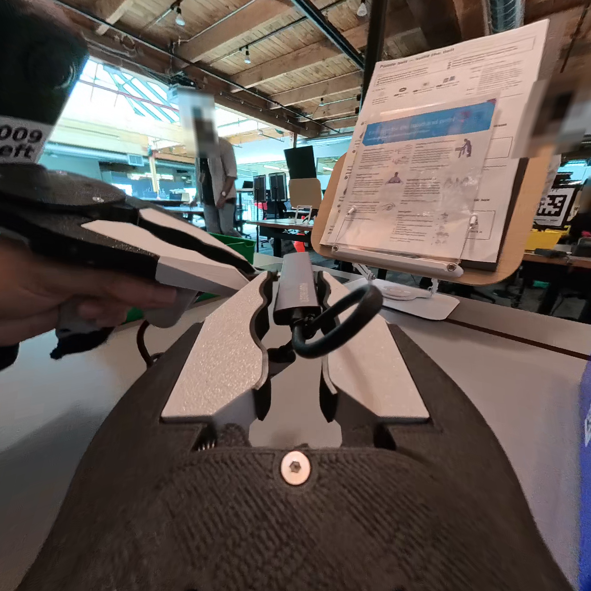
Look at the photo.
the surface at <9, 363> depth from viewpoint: 16.3 centimeters.
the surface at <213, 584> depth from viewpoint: 3.7 centimeters.
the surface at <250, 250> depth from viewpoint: 51.5 centimeters.
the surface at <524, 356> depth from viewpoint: 33.8 centimeters.
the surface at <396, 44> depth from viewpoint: 404.7 centimeters.
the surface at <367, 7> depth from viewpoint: 344.8 centimeters.
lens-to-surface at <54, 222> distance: 12.1 centimeters.
